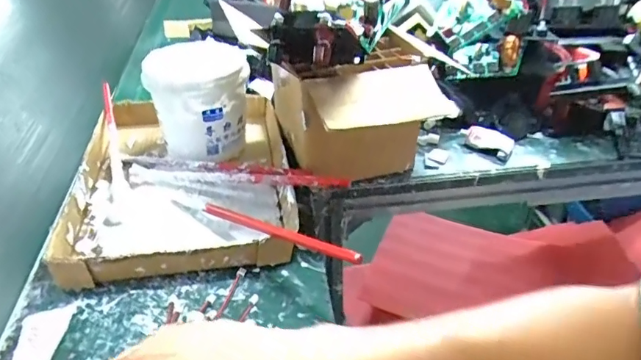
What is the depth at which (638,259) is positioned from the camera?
4.021 feet

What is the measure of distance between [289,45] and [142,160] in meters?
0.25

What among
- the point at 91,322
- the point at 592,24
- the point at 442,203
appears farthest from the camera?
the point at 592,24

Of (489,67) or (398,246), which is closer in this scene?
(489,67)

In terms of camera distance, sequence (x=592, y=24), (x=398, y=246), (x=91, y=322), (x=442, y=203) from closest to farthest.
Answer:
(x=91, y=322) → (x=442, y=203) → (x=592, y=24) → (x=398, y=246)

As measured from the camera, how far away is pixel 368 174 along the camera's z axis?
22.84 inches

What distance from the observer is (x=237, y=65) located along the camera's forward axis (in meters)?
0.59

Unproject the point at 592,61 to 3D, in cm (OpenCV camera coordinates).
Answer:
(36.1, -15.7, 64.8)

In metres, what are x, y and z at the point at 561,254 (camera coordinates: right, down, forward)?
(0.523, 0.162, 1.063)

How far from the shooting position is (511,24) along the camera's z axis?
26.29 inches

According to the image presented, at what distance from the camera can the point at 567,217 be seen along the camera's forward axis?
134.3 cm

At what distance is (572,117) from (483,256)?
465 millimetres

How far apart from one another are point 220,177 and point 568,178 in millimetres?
433

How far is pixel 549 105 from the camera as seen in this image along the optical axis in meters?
0.65

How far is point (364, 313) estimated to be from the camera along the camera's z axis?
38.85 inches

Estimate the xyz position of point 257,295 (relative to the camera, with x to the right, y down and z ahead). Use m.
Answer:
(-0.058, 0.107, 0.451)

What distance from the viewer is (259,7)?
874mm

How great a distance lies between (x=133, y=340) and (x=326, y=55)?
12.16 inches

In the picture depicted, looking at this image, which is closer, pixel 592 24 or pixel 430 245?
pixel 592 24

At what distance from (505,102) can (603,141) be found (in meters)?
0.13

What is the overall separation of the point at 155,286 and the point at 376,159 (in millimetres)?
264

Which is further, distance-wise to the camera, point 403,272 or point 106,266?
point 403,272

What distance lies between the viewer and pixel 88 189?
0.57 m
